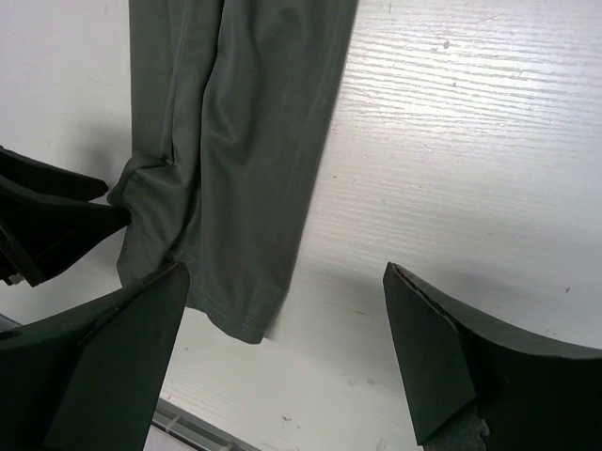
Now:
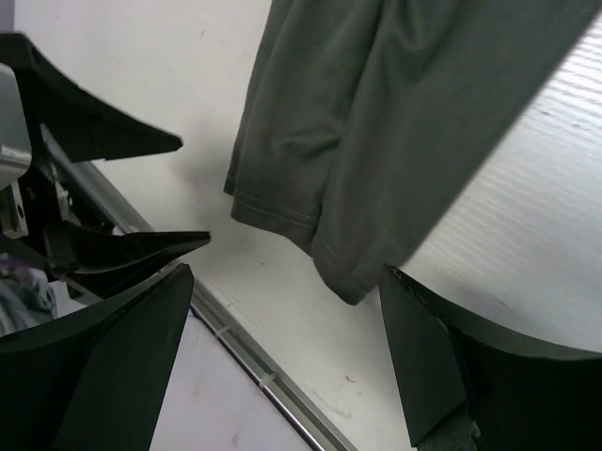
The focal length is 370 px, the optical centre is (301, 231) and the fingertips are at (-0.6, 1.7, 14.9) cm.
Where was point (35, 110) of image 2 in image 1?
out of view
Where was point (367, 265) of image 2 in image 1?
[255, 308]
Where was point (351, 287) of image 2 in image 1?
[249, 330]
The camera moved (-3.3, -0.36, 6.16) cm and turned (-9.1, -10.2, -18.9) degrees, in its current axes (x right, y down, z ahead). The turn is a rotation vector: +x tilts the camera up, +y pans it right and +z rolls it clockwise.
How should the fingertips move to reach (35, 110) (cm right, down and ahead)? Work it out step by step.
In image 1: out of view, so can't triangulate
Estimated depth: about 20.0 cm
Right of the camera: about -14.6 cm
Down from the camera: about -6.6 cm
From the fingertips = (right, down, depth) - fingertips = (-14.6, -6.6, 20.0) - (-0.6, 1.7, 14.9) = (-14.0, -8.3, 5.1) cm
If I closed now, would that point be between the fingertips? no
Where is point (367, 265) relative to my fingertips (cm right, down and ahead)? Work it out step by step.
In image 1: (255, 308)
Lens distortion: small
With the camera's turn undone = (255, 308) rotated by (9.1, 10.2, 18.9) degrees = (308, 241)
Disparity in x = 308 - 367 = -59 px
Pixels from centre = 308 - 301 = 7 px
Depth = (focal length * move right - pixels from centre * move ahead) / disparity = (370 * (-3.3) - 7 * 6.16) / (-59) = (-1221 - 43.12) / (-59) = -1264.12 / (-59) = 21.4 cm
Right of the camera = (x - centre x) * depth / focal length = (367 - 301) * 21.4 / 370 = 3.8 cm
Down from the camera = (y - centre y) * depth / focal length = (265 - 231) * 21.4 / 370 = 2.0 cm
From the fingertips = (right, down, depth) - fingertips = (3.8, 2.0, 21.4) - (-0.6, 1.7, 14.9) = (4.4, 0.3, 6.5) cm
If I closed now, would that point be between the fingertips? no
